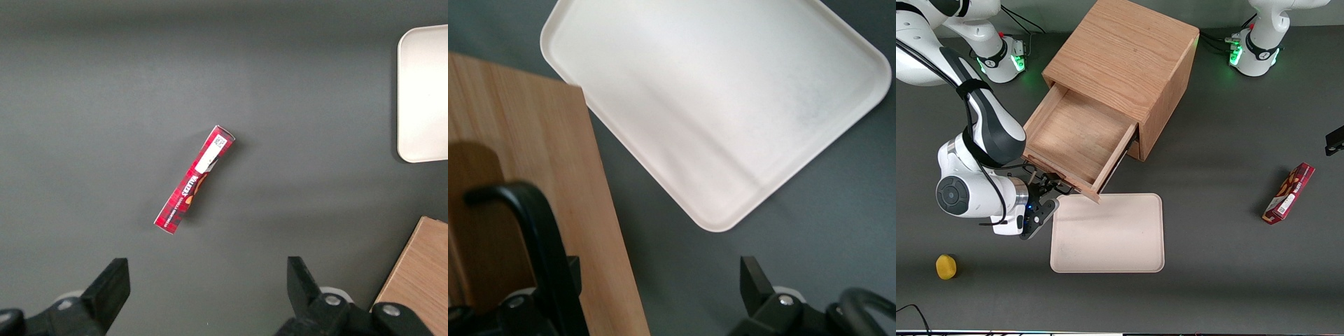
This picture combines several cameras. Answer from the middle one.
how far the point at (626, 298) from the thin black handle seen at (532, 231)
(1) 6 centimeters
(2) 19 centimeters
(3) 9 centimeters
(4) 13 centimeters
4
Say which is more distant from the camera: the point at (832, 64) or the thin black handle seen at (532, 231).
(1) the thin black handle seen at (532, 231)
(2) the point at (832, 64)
2
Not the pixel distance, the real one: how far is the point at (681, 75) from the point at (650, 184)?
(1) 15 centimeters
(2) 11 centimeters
1
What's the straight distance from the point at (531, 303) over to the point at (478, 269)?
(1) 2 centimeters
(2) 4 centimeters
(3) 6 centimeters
2
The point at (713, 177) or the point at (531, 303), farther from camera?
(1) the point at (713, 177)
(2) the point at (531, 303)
1
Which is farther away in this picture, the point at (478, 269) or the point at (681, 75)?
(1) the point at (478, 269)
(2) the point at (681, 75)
2
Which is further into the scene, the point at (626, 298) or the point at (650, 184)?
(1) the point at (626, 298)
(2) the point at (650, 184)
2
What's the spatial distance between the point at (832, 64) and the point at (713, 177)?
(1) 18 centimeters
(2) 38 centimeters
1
